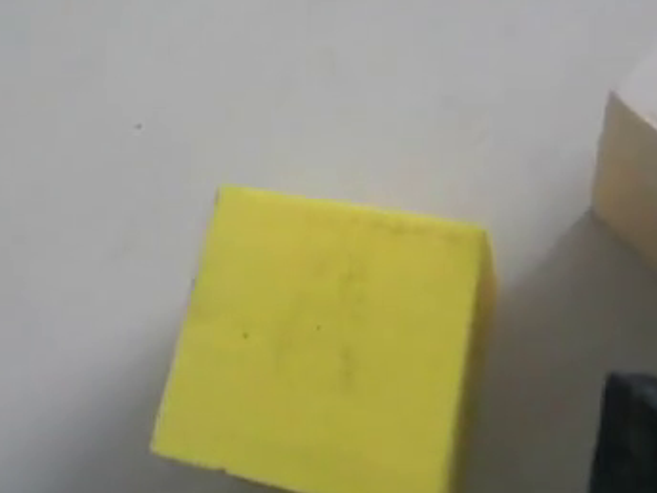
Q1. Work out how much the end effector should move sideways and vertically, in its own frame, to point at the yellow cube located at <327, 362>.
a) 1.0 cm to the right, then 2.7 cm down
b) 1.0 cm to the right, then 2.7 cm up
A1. a)

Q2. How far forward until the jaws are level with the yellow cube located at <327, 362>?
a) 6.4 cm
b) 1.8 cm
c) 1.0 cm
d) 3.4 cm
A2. a)

